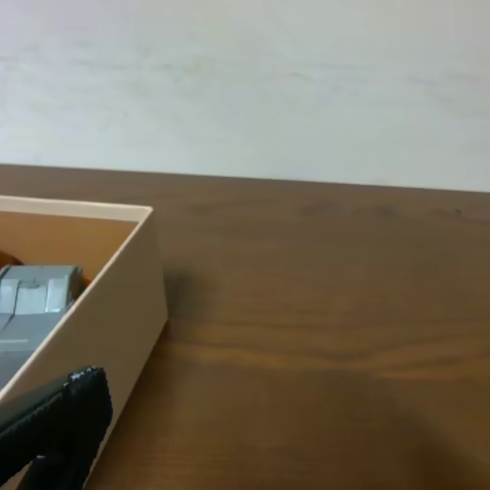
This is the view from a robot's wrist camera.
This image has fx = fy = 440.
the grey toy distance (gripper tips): 23.6 cm
